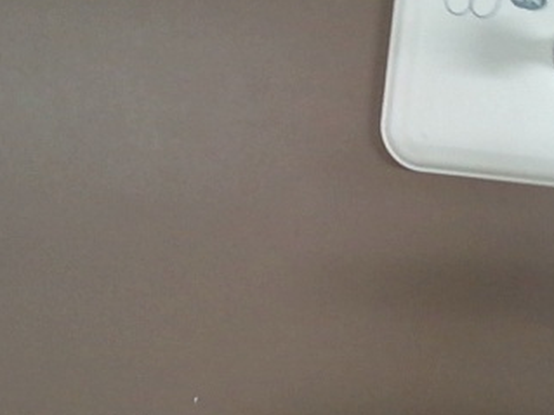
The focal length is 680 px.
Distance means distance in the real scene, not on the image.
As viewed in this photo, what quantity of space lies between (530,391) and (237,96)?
1.097 ft

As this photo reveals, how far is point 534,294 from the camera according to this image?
51.9cm

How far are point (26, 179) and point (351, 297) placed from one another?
0.852 ft

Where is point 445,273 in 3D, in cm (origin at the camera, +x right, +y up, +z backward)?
(13.4, -5.3, -52.3)

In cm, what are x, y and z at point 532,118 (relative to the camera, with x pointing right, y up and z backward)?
(19.9, 7.0, -50.3)

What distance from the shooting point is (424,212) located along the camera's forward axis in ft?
1.703

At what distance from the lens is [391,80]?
509mm

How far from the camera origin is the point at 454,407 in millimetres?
534

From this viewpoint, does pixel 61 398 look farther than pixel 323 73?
Yes

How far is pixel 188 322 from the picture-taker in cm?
54.2

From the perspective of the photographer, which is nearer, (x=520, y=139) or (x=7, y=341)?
(x=520, y=139)

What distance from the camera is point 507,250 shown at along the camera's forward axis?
1.697 ft

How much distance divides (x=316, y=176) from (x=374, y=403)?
0.189 metres

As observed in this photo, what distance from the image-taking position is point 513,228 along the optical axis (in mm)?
515

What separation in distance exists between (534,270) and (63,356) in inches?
14.77

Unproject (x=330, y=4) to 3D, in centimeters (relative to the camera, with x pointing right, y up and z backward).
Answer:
(4.1, 15.3, -50.8)

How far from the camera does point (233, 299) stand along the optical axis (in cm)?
53.7

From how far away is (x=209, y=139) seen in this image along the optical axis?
525 mm

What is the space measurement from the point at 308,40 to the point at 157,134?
0.134m

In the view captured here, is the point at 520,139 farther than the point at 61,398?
No

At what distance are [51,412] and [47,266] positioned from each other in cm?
11.5
